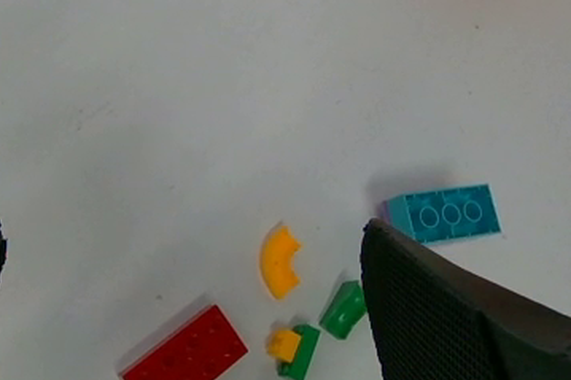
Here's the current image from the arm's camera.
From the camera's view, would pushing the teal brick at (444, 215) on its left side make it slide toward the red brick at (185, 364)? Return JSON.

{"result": "no"}

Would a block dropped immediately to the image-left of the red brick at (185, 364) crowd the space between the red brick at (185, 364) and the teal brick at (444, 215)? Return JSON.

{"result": "no"}

